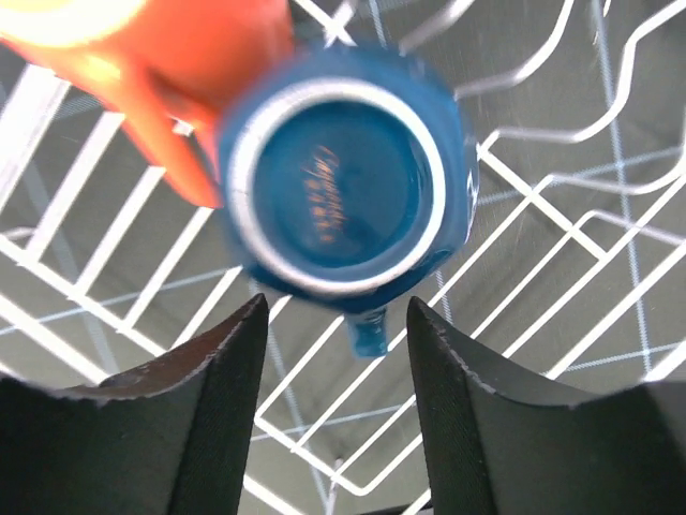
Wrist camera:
<question>If the blue mug located at (348,150) stays put and the orange mug located at (161,59) is nudged so they touch, which way is the orange mug located at (161,59) nudged, right or left, as the camera sees it?
[A] left
[B] right</question>
<answer>[B] right</answer>
<question>Suppose the orange mug located at (161,59) was accidentally set down in the blue mug located at (348,150)'s spot. To return it, should it go right or left in this view?
[A] right
[B] left</question>
<answer>[B] left</answer>
<question>With y growing downward, would a filter keeping objects whose y is greater than the y of the blue mug located at (348,150) keep the orange mug located at (161,59)?
[A] yes
[B] no</question>
<answer>[B] no</answer>
